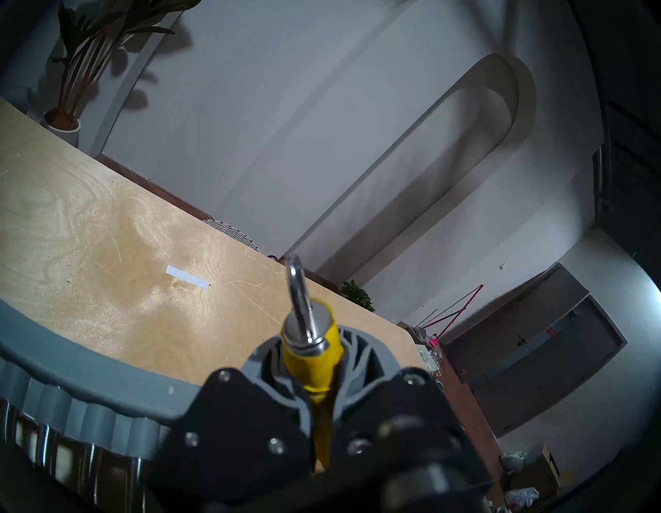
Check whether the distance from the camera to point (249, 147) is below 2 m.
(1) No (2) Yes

(2)

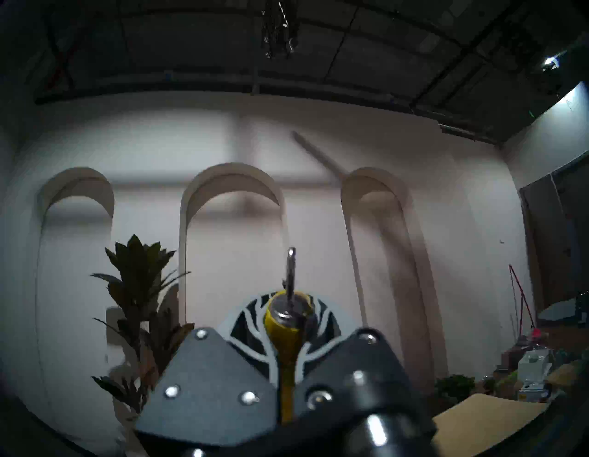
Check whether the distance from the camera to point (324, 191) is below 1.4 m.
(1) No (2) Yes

(1)

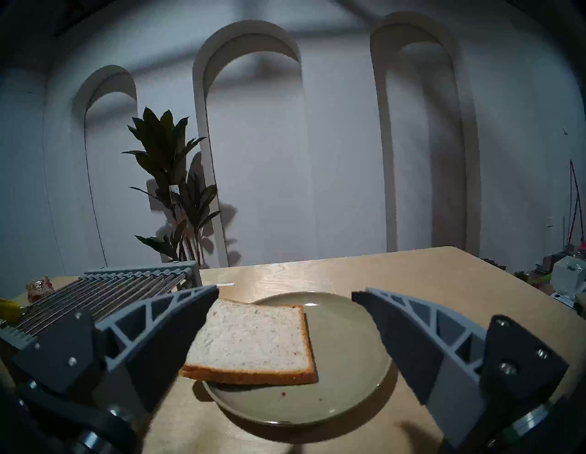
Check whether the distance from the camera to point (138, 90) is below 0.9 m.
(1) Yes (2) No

(2)

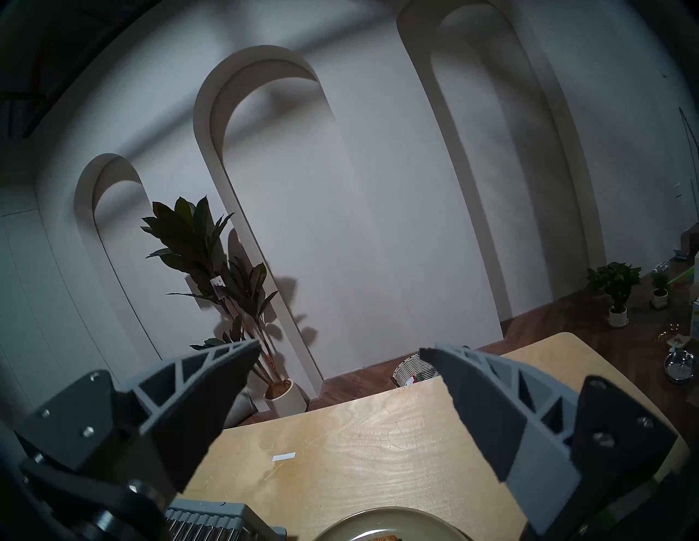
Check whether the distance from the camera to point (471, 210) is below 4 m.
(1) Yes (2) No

(1)

